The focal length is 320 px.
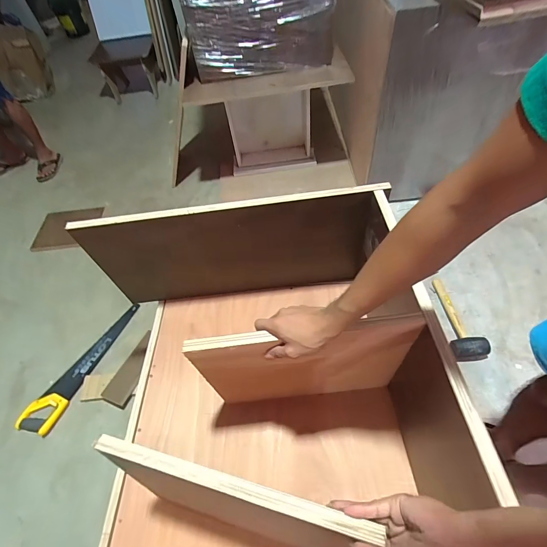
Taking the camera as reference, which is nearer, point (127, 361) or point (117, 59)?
point (127, 361)

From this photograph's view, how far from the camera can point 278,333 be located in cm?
50.9

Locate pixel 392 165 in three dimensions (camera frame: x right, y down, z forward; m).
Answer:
(0.562, -0.511, 1.498)

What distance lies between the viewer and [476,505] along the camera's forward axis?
23.41 inches

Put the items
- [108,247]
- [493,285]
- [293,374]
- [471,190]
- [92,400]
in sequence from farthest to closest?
1. [493,285]
2. [92,400]
3. [108,247]
4. [293,374]
5. [471,190]

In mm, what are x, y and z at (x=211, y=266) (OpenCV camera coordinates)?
(-171, -18, 866)

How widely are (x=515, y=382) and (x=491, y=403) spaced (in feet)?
0.349

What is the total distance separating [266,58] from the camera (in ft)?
4.764

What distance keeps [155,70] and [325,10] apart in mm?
1483

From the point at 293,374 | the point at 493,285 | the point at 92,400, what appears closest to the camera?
the point at 293,374

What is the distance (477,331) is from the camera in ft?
3.941

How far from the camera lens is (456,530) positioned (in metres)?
0.319

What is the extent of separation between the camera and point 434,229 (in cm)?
33.3

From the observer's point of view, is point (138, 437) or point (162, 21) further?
point (162, 21)

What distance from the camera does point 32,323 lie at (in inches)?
56.78

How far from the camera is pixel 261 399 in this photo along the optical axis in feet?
2.541

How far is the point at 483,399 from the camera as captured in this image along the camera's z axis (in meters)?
1.070

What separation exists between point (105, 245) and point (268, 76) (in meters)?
1.218

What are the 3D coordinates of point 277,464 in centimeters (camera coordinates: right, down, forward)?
(0.9, 42.3, 70.1)

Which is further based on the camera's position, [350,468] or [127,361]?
[127,361]

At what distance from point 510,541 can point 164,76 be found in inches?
116.57

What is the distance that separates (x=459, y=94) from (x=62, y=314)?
6.363ft

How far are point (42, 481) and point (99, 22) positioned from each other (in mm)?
2530
